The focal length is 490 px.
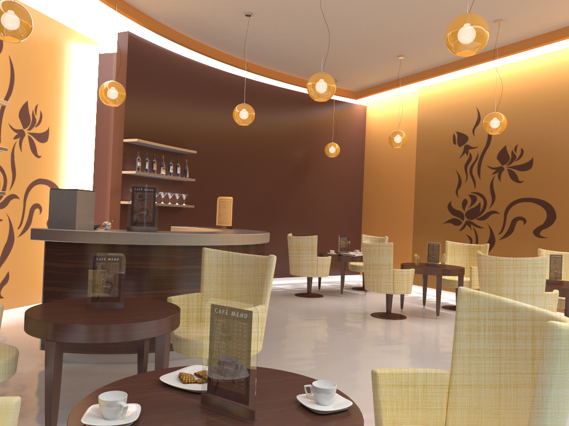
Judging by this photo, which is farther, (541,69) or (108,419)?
(541,69)

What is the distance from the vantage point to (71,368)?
154 inches

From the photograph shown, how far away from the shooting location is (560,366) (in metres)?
1.35

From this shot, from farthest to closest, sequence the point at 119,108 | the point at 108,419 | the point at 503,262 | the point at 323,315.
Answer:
the point at 119,108 → the point at 323,315 → the point at 503,262 → the point at 108,419

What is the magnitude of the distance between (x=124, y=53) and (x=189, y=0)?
1.29 meters

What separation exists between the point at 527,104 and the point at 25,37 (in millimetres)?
6837

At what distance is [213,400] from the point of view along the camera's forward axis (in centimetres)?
151

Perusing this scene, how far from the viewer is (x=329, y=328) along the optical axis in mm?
5782

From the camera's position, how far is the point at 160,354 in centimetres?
279

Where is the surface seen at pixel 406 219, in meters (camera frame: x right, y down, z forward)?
(2.38, 0.14, 9.61)

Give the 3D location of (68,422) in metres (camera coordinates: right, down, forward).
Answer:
(-0.60, 0.58, 1.36)

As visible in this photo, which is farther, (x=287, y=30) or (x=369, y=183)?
(x=369, y=183)

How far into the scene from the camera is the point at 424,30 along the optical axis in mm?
6960

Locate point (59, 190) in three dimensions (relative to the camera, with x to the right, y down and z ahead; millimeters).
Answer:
(-1892, -189, 4147)

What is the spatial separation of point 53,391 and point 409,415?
1.79 metres

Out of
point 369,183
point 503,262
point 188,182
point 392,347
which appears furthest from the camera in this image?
point 369,183

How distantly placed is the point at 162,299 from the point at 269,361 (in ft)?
3.53

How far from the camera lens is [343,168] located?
1046cm

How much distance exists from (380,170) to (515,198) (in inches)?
124

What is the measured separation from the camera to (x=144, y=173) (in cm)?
692

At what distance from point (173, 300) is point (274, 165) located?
6.21m

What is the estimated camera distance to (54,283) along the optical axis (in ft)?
13.3

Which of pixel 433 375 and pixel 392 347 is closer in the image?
pixel 433 375
